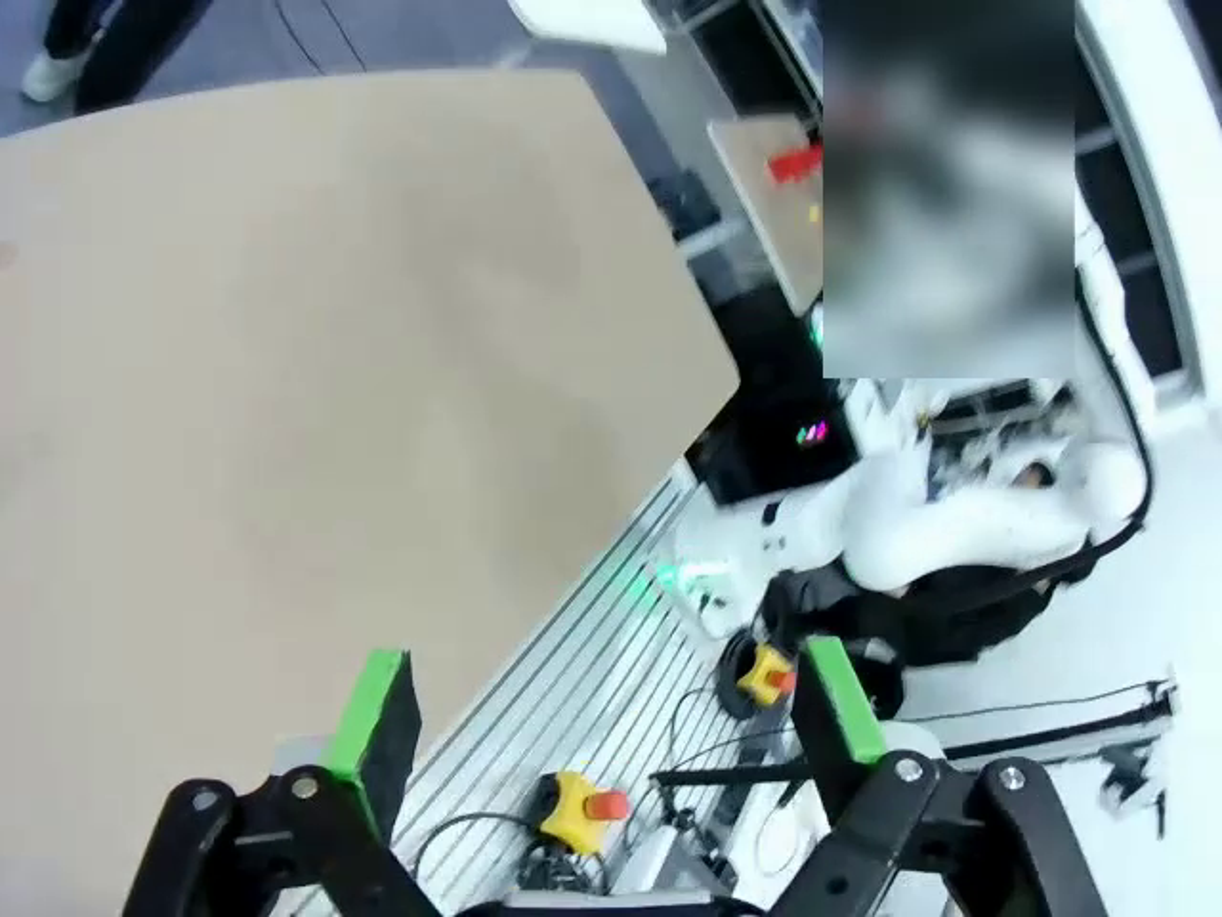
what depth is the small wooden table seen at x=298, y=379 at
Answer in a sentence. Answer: The range from the camera to the small wooden table seen at x=298, y=379 is 50.9 cm.
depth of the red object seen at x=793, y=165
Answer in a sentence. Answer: The depth at the red object seen at x=793, y=165 is 223.7 cm.
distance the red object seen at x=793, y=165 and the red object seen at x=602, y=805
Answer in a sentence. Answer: The red object seen at x=793, y=165 and the red object seen at x=602, y=805 sit about 220.5 cm from each other.
